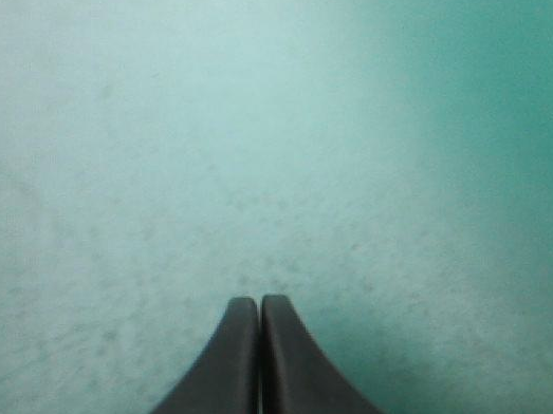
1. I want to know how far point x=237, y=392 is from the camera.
About 8 centimetres
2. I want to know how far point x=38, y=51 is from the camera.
About 30 centimetres
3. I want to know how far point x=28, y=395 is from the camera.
About 22 centimetres
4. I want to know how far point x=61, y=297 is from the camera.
About 24 centimetres
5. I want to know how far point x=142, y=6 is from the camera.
About 35 centimetres
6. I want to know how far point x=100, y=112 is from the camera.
About 30 centimetres
